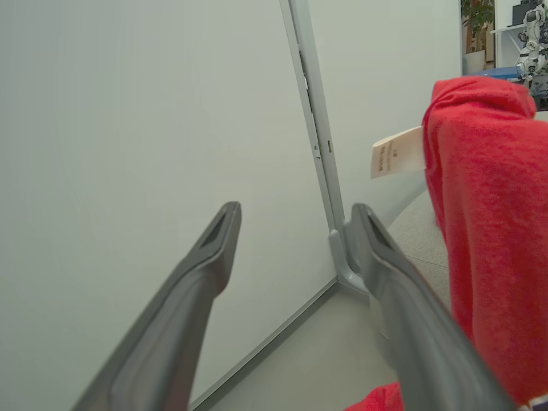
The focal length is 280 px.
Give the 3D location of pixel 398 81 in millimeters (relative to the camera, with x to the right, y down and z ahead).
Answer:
(401, -400, 860)

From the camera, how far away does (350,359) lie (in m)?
0.665

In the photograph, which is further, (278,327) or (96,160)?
(278,327)

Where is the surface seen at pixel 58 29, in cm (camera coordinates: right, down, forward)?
(-28.0, -22.8, 35.2)

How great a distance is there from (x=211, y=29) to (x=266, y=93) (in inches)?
6.23

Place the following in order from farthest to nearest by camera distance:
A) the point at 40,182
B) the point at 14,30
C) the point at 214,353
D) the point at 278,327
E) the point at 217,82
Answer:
the point at 278,327 → the point at 214,353 → the point at 217,82 → the point at 40,182 → the point at 14,30

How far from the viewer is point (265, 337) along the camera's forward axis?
698mm

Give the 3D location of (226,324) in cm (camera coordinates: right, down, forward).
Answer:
(-10.3, 26.0, 61.9)

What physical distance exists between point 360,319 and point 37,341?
686 millimetres

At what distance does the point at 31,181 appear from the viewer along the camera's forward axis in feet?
1.240

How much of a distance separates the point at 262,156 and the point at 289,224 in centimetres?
18.2

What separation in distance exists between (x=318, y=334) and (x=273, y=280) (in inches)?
8.46

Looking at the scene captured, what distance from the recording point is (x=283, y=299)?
714mm

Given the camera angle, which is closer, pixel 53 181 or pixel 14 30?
pixel 14 30

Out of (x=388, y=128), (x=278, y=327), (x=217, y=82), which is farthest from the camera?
(x=388, y=128)

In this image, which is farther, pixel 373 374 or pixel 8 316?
pixel 373 374

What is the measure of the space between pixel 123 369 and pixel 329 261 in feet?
2.556

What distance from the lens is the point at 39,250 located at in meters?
0.399

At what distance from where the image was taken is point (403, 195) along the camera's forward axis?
98.8 cm

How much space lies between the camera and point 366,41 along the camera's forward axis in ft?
2.430

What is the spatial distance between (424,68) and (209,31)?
0.804 meters

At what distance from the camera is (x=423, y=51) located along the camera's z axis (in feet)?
3.006

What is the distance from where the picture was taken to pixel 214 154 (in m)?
0.540
